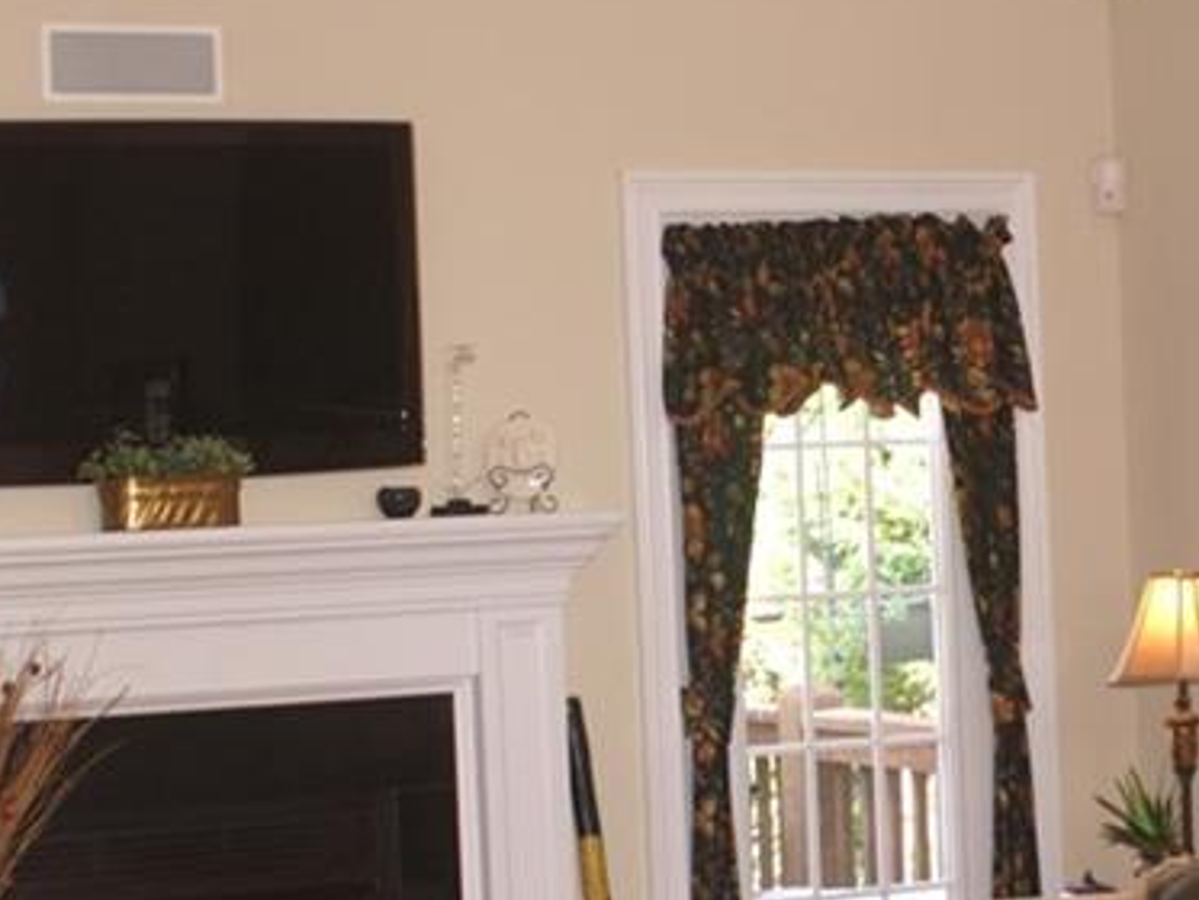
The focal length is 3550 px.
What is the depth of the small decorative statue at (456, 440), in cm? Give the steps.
Edge pixels: (449, 345), (460, 516)
Actual span: about 34.2 cm
Span in pixels = sqrt((460 - 449)^2 + (516 - 345)^2) = 171 px
Distance from the camera = focal length * actual span / span in pixels = 3550 * 34.2 / 171 = 710.0 cm
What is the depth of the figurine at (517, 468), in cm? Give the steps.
Edge pixels: (522, 410), (522, 514)
Actual span: about 21.2 cm
Span in pixels = 514 - 410 = 104 px
Distance from the camera = focal length * actual span / span in pixels = 3550 * 21.2 / 104 = 723.7 cm
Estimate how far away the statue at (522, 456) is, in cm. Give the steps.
Edge pixels: (522, 410), (522, 514)
Actual span: about 21.2 cm
Span in pixels = 514 - 410 = 104 px
Distance from the camera = focal length * actual span / span in pixels = 3550 * 21.2 / 104 = 723.7 cm
